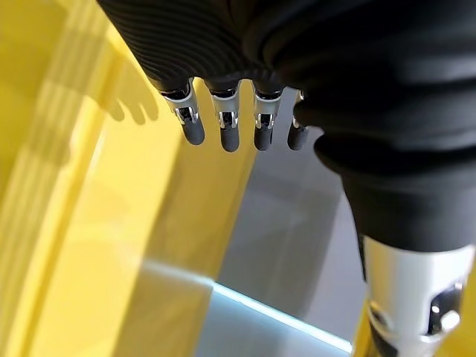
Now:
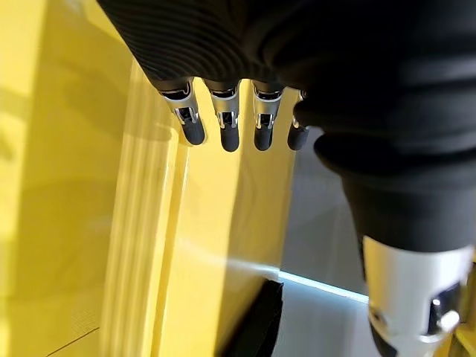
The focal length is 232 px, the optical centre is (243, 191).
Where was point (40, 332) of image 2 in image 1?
out of view
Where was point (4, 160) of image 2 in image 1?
out of view
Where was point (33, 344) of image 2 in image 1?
out of view
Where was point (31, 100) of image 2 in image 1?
out of view
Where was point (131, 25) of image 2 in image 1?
on the gripper
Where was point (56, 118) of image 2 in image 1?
out of view
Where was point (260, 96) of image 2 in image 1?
on the gripper
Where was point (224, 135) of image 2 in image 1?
on the gripper
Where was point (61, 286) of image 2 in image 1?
out of view
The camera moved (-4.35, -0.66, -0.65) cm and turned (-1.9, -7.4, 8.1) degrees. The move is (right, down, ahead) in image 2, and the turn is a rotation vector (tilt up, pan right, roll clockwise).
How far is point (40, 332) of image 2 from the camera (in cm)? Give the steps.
In image 1: out of view, so can't triangulate
Depth by eye ≈ 29.9 cm
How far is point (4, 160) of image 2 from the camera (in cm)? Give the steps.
In image 1: out of view, so can't triangulate
Depth by eye ≈ 24.3 cm
